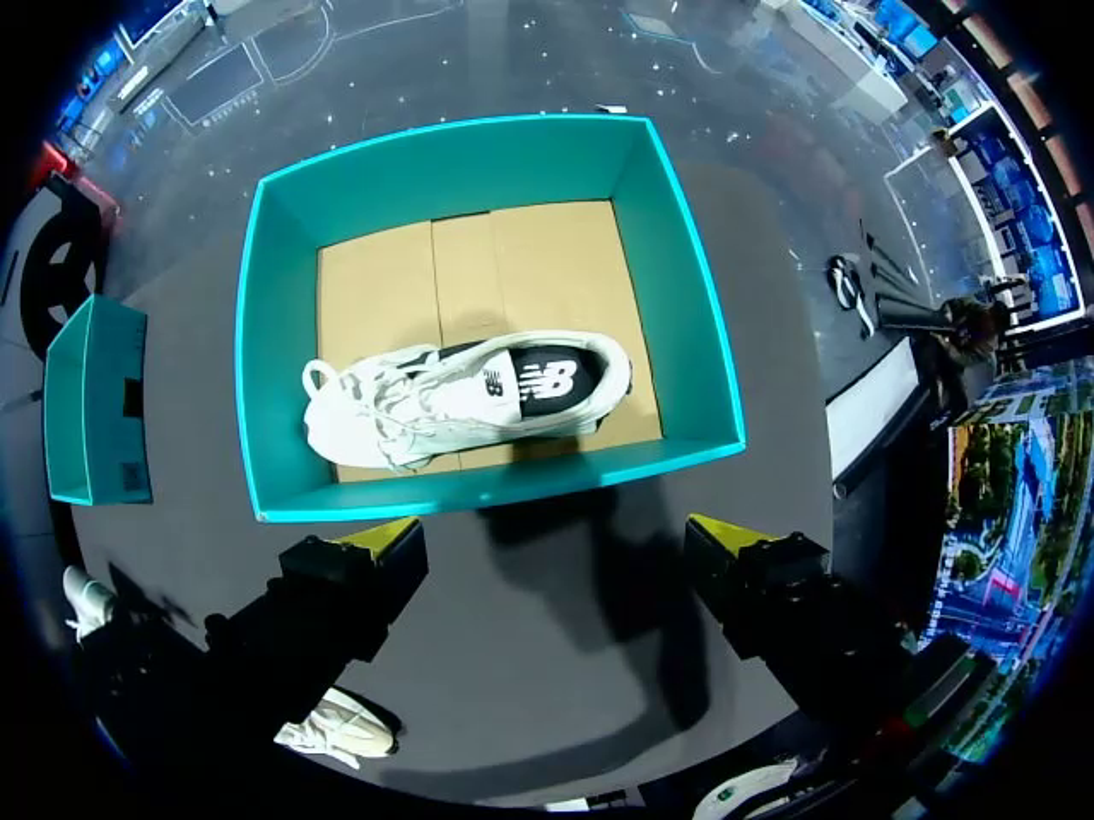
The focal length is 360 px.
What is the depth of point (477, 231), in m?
0.365
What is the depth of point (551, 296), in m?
0.371
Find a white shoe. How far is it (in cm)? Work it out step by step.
Location: (460, 395)
Opposite edges: (460, 346), (475, 447)
Apparent size = sqrt((475 - 460)^2 + (447 - 346)^2) = 102 px
Physical size: about 7.6 cm
Depth = focal length * physical size / apparent size = 360 * 7.6 / 102 = 26.8 cm
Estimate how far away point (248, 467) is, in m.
0.189
